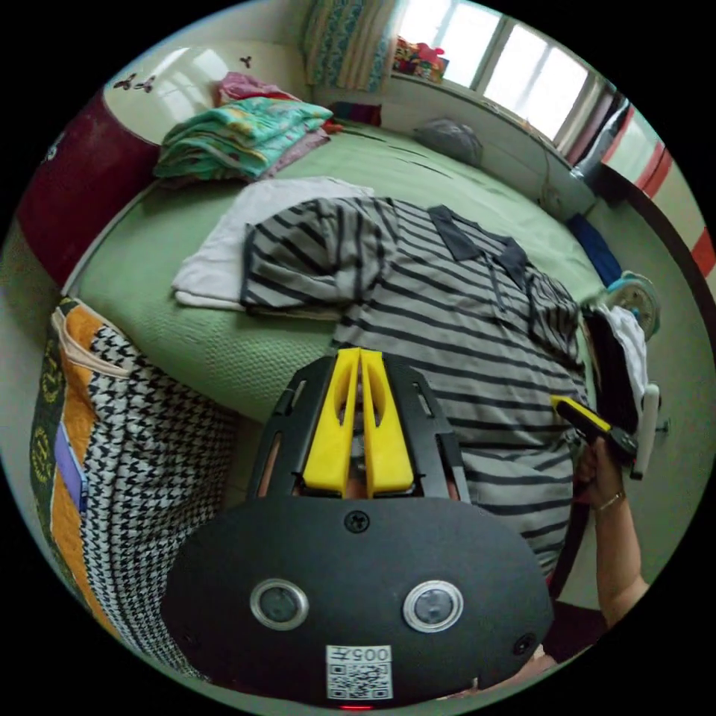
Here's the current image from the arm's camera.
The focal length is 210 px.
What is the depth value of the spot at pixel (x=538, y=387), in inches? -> 12.3in.
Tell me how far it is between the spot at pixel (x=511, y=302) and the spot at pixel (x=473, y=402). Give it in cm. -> Close to 24.3cm.
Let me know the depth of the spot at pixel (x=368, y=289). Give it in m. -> 0.294m, roughly.
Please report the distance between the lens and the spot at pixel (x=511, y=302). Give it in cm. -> Maybe 36.1cm.
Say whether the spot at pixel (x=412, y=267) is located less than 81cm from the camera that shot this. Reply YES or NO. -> YES
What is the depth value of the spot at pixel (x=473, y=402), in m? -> Its depth is about 0.293m.
